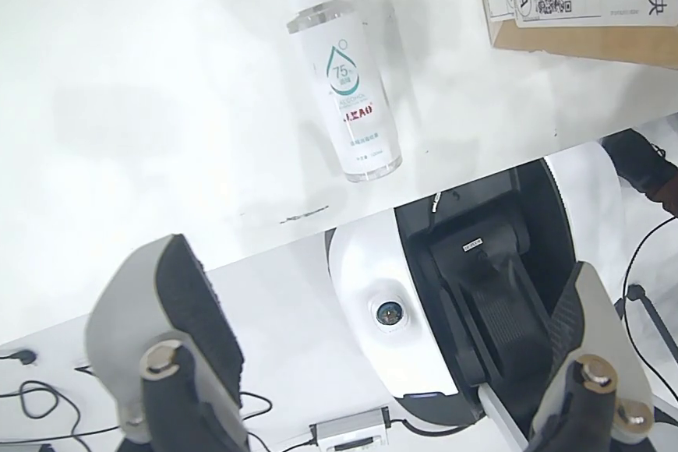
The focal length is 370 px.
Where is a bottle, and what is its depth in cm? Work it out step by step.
Pixel: (326, 28)
Opposite edges: (302, 54), (363, 30)
Apparent span = sqrt((363 - 302)**2 + (54 - 30)**2) = 66 px
True span ~ 3.5 cm
Distance = focal length * true span / apparent span = 370 * 3.5 / 66 = 19.6 cm
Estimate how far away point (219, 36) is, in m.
0.21
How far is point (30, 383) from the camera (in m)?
0.99
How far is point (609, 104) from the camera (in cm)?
27.9
